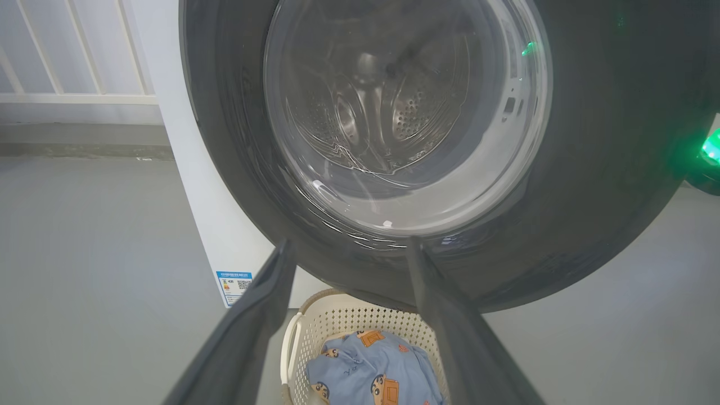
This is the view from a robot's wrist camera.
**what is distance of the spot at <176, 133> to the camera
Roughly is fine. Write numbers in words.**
three hundred seventy-one millimetres

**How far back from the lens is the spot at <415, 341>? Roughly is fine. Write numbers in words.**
five hundred twenty-four millimetres

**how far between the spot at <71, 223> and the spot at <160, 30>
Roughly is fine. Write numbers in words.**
eight hundred three millimetres

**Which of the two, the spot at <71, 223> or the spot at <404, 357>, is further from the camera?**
the spot at <71, 223>

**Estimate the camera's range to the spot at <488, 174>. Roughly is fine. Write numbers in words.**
four hundred twenty-nine millimetres

